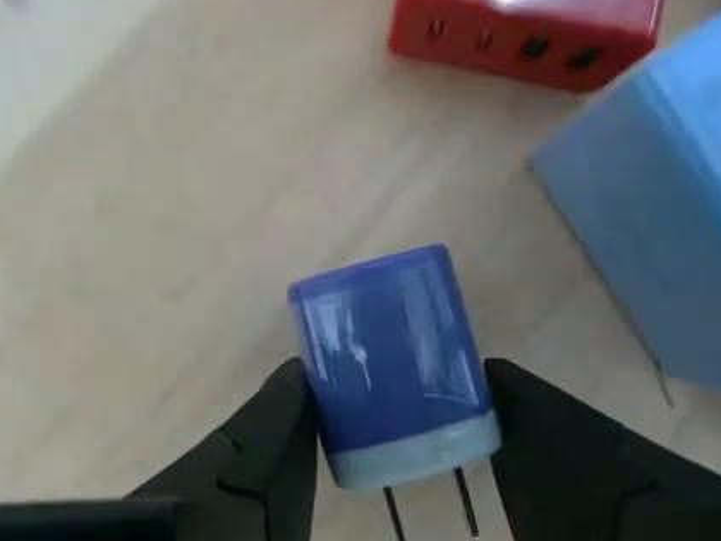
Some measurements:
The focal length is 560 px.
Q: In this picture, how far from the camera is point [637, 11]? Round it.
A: I'd estimate 0.10 m.
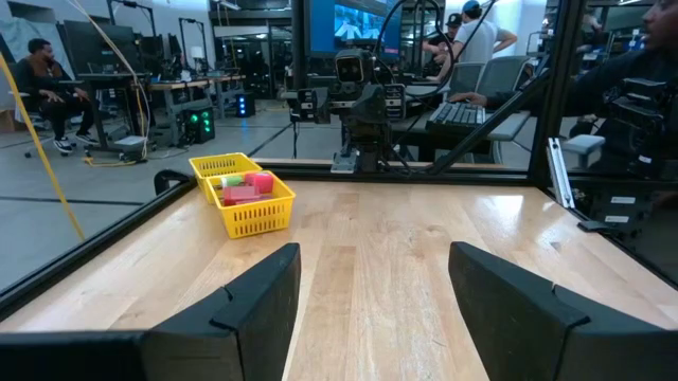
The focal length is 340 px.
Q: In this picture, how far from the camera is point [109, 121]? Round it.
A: I'd estimate 4.59 m.
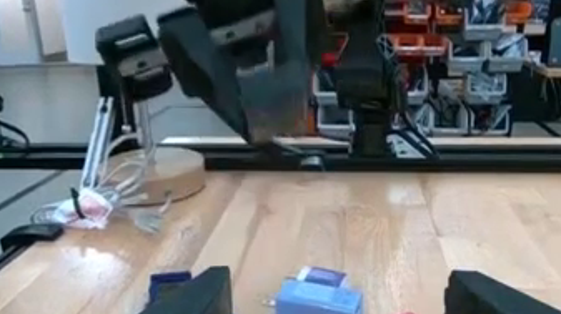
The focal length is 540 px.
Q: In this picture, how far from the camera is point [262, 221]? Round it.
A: I'd estimate 0.61 m.
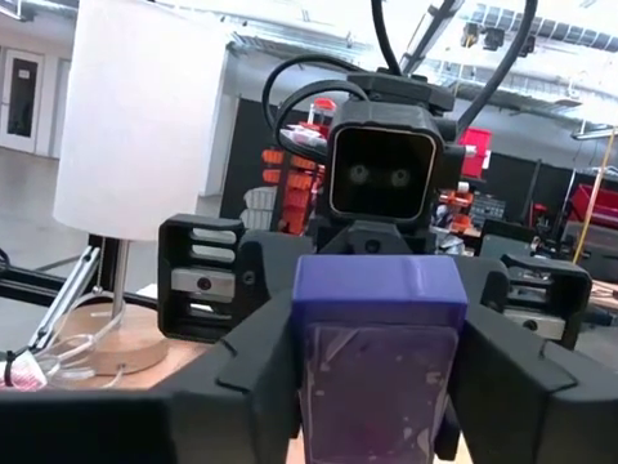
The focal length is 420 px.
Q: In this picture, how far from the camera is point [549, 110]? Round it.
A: I'd estimate 4.83 m.
